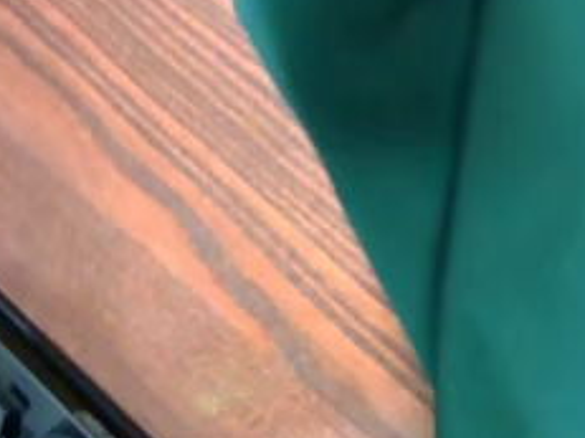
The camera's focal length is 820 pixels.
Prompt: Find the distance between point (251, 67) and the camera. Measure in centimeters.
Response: Maybe 36 cm.

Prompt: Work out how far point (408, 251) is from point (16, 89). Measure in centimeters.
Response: Roughly 26 cm.

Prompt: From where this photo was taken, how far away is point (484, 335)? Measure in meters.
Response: 0.29 m from the camera.

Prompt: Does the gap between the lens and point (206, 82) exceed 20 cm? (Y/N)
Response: Y

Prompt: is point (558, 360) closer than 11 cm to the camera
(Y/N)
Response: N

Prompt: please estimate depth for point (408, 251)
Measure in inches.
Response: Looks like 12 in.

